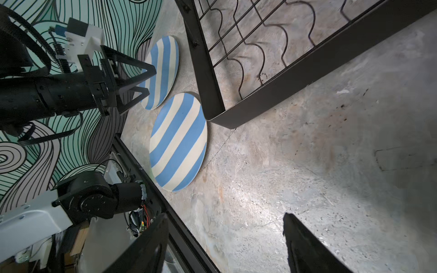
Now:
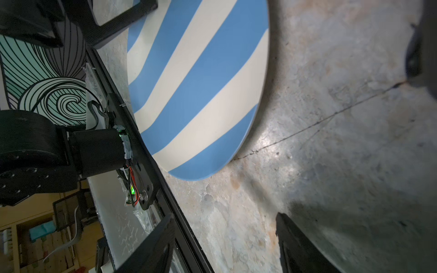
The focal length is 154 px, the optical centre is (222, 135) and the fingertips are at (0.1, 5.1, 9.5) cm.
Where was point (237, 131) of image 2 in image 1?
[202, 155]
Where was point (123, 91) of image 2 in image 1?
[142, 160]
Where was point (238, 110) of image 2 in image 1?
[200, 148]
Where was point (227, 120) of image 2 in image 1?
[197, 155]
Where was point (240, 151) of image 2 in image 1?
[203, 163]
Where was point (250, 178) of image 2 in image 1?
[209, 173]
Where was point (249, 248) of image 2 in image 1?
[214, 209]
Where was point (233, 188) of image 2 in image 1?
[204, 182]
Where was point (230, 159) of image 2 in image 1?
[199, 168]
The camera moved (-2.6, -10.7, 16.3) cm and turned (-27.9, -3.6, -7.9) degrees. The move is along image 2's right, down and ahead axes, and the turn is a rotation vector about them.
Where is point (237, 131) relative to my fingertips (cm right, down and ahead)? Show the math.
Same point in image 1: (202, 155)
Lens distortion: small, but non-square pixels can throw off triangulation
Estimated depth: about 11.1 cm
Right of the camera = (x - centre x) * depth / focal length = (237 - 222) * 11.1 / 154 = 1.1 cm
Down from the camera = (y - centre y) * depth / focal length = (131 - 135) * 11.1 / 154 = -0.3 cm
From the fingertips = (right, down, depth) - fingertips = (1.1, -0.3, 11.1) - (0.1, 5.1, 9.5) = (1.0, -5.4, 1.6) cm
Would the fingertips close on that exact spot? no
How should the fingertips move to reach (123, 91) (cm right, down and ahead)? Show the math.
Same point in image 1: (142, 160)
Lens distortion: small
Without the rotation = (142, 160) rotated by (27.9, 3.6, 7.9) degrees = (152, 72)
Disparity in x = 152 - 123 = 29 px
Pixels from centre = 152 - 222 = -70 px
Depth = (focal length * move right - pixels from centre * move ahead) / disparity = (154 * (-2.6) - (-70) * 16.3) / 29 = (-400.4 - (-1141)) / 29 = 740.6 / 29 = 25.5 cm
Right of the camera: about -16.4 cm
Down from the camera: about -6.7 cm
From the fingertips = (right, down, depth) - fingertips = (-16.4, -6.7, 25.5) - (0.1, 5.1, 9.5) = (-16.5, -11.8, 16.0) cm
Would the fingertips close on that exact spot? no
